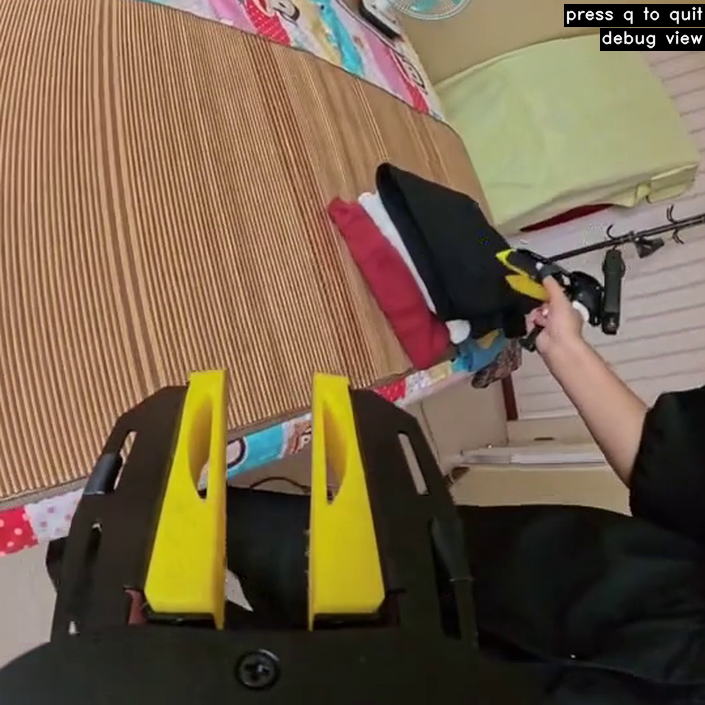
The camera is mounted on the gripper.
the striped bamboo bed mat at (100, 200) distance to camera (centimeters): 34.8
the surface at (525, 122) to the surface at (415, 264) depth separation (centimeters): 115.3
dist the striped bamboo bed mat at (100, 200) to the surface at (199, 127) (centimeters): 21.8
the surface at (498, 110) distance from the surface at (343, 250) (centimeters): 195.7
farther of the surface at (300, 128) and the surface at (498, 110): surface at (498, 110)
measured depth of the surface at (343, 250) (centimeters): 64.6
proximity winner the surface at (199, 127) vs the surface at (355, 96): surface at (199, 127)
